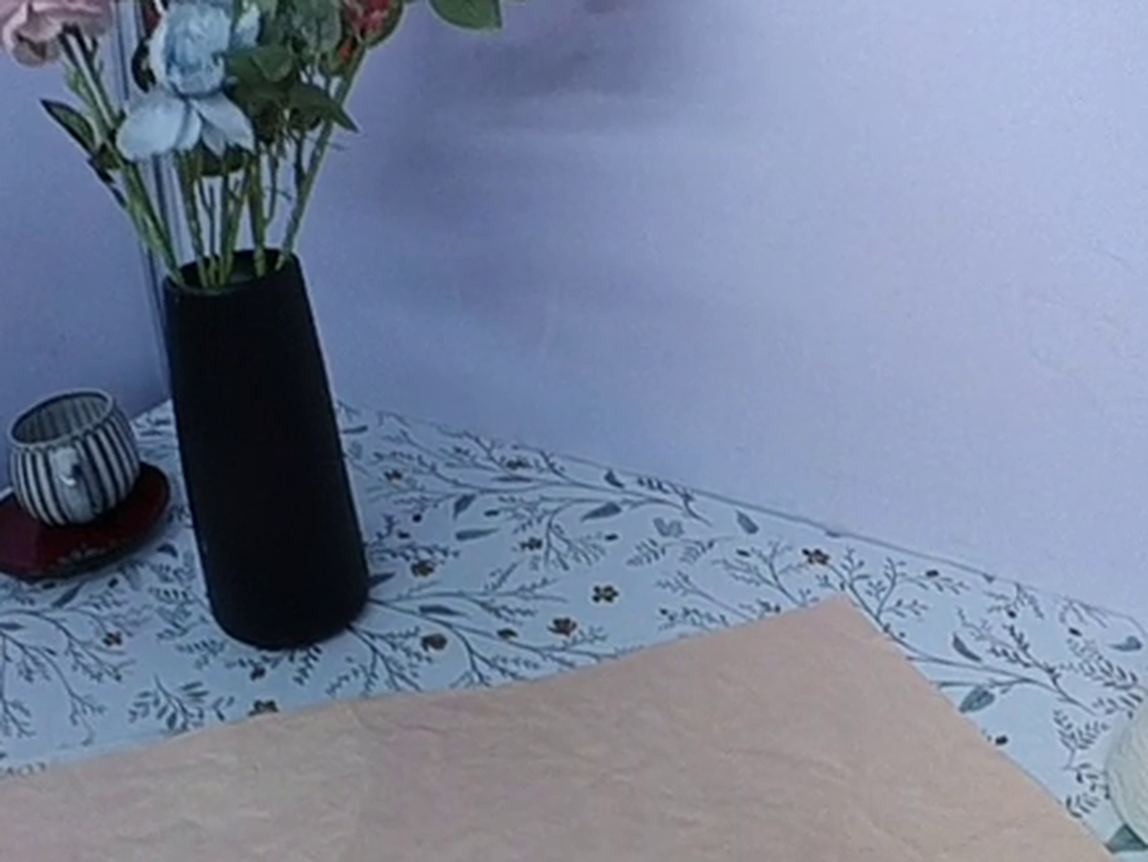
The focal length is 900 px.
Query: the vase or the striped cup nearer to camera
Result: vase
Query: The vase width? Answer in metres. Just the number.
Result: 0.084
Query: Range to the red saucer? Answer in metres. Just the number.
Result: 0.576
